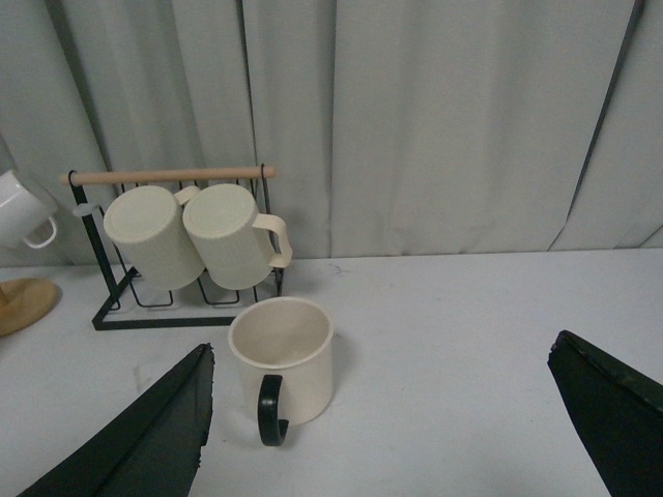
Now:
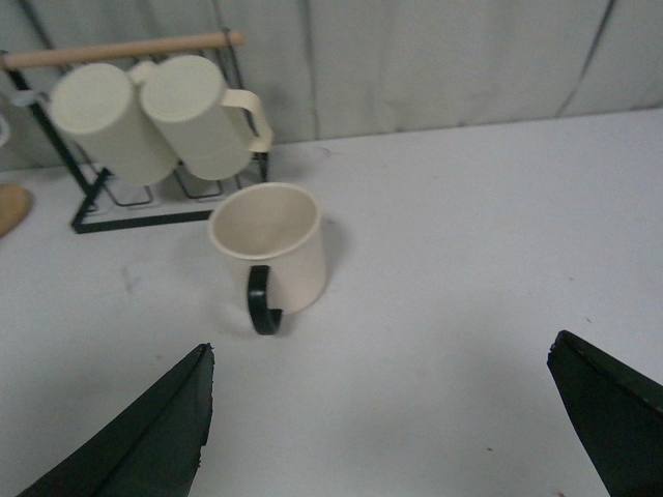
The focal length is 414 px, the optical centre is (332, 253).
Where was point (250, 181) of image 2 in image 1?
[265, 292]
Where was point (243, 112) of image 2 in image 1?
[269, 233]
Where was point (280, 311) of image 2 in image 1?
[286, 422]
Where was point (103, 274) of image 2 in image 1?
[116, 372]
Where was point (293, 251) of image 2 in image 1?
[306, 362]
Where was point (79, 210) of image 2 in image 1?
[101, 307]
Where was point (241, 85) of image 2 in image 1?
[269, 210]
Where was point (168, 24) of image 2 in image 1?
[211, 156]
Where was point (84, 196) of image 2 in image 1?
[109, 294]
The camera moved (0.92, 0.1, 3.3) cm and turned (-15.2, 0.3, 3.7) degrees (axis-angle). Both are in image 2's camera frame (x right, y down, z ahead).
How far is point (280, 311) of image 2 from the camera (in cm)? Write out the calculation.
In image 1: (286, 422)
Lens distortion: small
Corrected for the turn = (286, 422) rotated by (15.2, -0.3, -3.7) degrees = (294, 306)
Parallax in x = 294 - 280 = 14 px
Pixels from centre = 294 - 332 = -38 px
Depth = (focal length × move right - pixels from centre × move ahead) / parallax = (414 × 0.92 - (-38) × 3.3) / 14 = (380.88 - (-125.4)) / 14 = 506.28 / 14 = 36.2 cm
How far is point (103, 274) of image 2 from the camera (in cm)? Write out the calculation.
In image 1: (116, 372)
Lens distortion: small
Corrected for the turn = (116, 372) rotated by (15.2, -0.3, -3.7) degrees = (127, 272)
Parallax in x = 127 - 103 = 24 px
Pixels from centre = 127 - 332 = -205 px
Depth = (focal length × move right - pixels from centre × move ahead) / parallax = (414 × 0.92 - (-205) × 3.3) / 24 = (380.88 - (-676.5)) / 24 = 1057.38 / 24 = 44.1 cm
